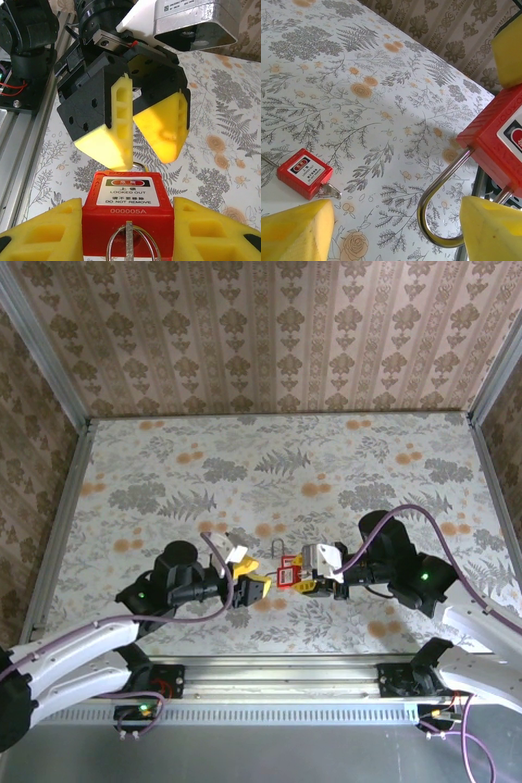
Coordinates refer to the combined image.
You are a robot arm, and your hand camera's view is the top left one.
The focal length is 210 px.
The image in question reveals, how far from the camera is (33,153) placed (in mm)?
326

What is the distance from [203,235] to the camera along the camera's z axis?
0.219 feet

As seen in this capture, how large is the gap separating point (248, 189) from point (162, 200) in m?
0.349

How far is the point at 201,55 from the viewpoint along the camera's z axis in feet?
2.106

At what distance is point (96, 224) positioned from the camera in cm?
7.0

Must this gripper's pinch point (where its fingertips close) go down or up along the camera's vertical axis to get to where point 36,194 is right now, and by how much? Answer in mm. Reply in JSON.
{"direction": "down", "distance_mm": 54}

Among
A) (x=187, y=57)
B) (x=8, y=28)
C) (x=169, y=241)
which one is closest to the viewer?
(x=169, y=241)

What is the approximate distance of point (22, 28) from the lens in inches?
12.02

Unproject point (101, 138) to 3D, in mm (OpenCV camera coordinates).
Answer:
(-18, 5, 130)

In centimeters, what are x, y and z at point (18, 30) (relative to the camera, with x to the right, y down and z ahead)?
(-16.4, -14.7, 30.2)

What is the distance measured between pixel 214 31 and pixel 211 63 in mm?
544

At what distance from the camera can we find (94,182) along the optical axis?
109 millimetres

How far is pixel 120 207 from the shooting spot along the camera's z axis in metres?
0.085

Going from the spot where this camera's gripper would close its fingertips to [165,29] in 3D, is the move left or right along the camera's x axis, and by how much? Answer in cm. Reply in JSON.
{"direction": "right", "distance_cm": 2.3}

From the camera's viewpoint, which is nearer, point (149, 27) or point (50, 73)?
point (149, 27)

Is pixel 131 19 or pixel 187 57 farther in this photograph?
pixel 187 57

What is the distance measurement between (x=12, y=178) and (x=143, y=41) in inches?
10.17

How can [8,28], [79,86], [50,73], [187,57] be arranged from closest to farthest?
1. [79,86]
2. [8,28]
3. [50,73]
4. [187,57]

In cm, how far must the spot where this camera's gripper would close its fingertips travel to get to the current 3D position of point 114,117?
5.9

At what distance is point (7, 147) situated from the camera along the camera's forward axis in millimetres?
322

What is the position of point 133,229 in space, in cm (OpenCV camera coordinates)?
(0.1, 3.7, 8.0)

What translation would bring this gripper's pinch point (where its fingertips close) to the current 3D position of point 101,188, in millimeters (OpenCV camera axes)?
(-12, -7, 9)

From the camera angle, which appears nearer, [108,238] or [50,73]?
[108,238]

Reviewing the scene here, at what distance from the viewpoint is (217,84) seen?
0.560 m

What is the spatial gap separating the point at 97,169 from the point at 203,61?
1.529 ft

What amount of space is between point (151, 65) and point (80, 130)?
3.14 inches

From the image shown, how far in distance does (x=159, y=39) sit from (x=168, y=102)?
6.6cm
